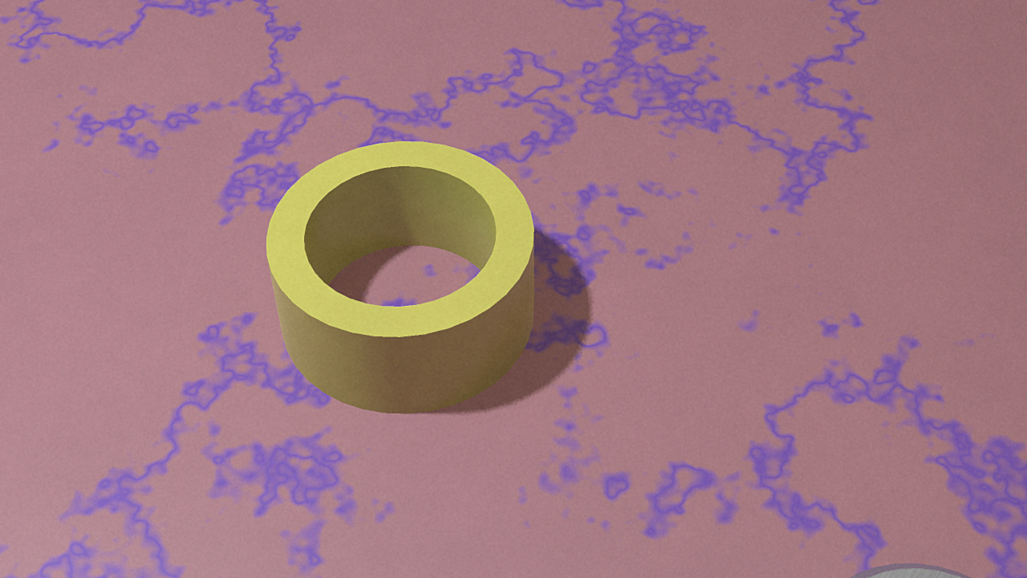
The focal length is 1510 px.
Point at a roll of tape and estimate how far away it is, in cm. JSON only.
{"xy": [389, 214], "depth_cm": 64.1}
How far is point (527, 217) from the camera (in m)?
0.600
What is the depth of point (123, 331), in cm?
62.6
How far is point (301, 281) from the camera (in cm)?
57.9
